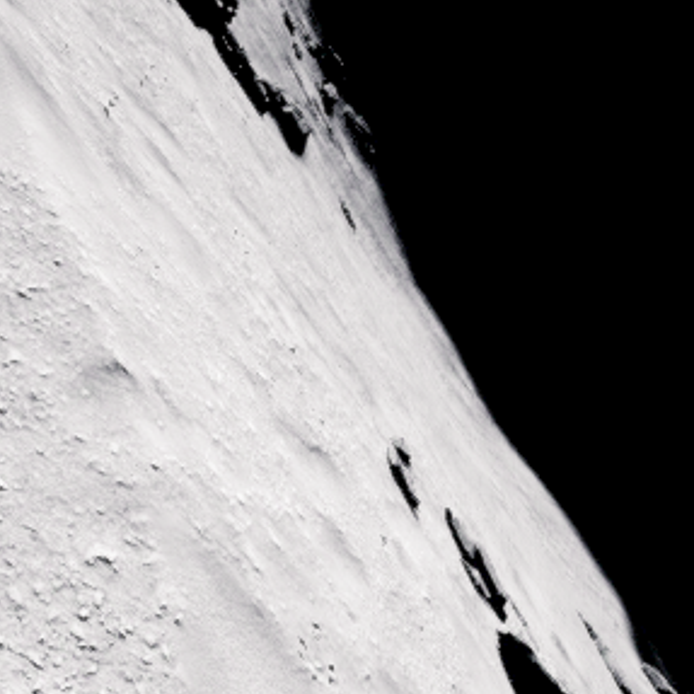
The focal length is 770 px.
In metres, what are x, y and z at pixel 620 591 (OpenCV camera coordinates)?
(6.77, 5.93, 23.38)

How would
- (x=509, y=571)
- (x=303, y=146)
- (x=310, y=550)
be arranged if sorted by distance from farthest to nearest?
(x=303, y=146) → (x=509, y=571) → (x=310, y=550)

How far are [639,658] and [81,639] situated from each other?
20521 mm

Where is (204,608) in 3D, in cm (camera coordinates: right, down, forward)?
(-73, 122, 405)

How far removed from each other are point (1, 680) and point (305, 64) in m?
20.1

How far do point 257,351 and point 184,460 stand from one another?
2.95 m

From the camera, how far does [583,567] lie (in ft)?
72.5

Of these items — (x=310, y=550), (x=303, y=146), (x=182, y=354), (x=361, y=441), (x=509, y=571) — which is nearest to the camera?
(x=182, y=354)

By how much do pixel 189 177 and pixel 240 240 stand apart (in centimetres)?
104

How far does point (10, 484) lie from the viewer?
3567mm

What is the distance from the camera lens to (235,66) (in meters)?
15.1

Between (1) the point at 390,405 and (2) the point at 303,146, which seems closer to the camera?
(1) the point at 390,405

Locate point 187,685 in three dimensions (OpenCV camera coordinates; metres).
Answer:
(-0.75, 1.45, 3.75)

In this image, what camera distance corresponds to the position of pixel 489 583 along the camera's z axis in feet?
39.6

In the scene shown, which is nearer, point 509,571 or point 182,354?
point 182,354

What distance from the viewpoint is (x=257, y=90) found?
48.9ft

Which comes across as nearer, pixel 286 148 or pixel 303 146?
pixel 286 148

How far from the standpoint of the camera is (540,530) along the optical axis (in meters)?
21.0

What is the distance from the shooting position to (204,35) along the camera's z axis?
13.5 metres

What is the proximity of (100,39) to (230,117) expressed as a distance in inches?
165

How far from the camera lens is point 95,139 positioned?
6.43m

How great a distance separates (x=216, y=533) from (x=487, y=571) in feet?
26.7

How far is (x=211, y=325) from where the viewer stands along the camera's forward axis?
6.72 metres
